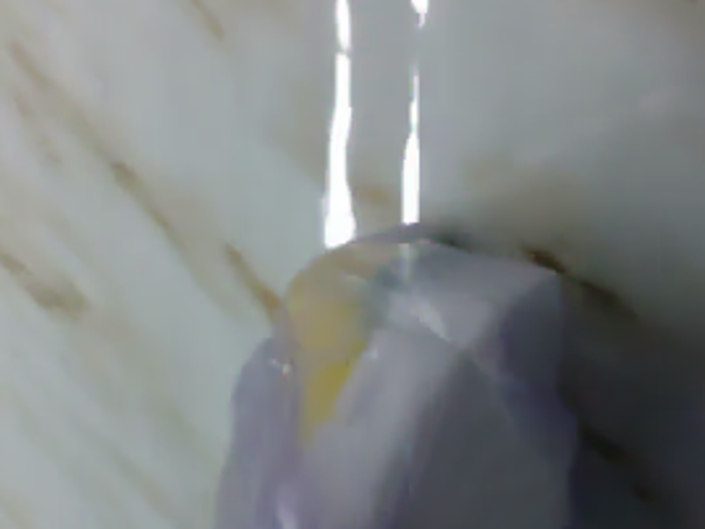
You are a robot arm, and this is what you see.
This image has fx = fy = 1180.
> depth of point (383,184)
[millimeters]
443
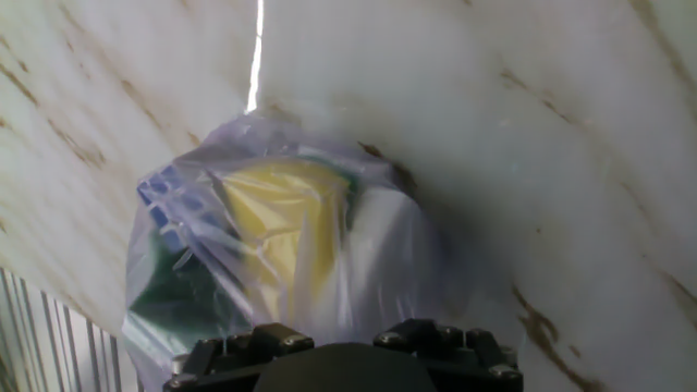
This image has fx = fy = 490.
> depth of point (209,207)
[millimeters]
253
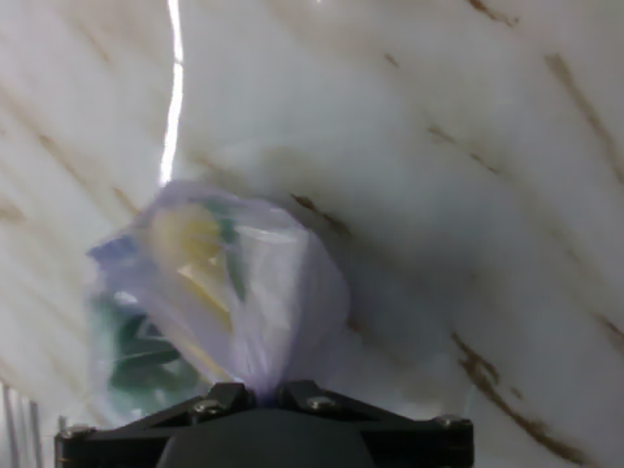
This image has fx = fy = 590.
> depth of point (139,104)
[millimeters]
381
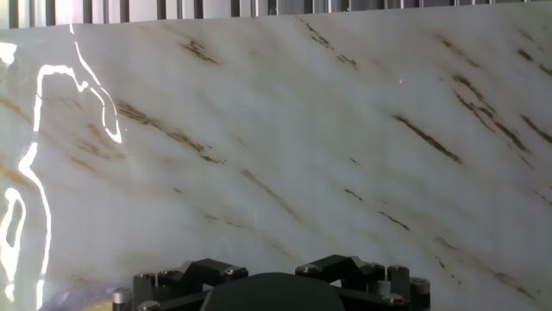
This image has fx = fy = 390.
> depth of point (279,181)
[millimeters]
425
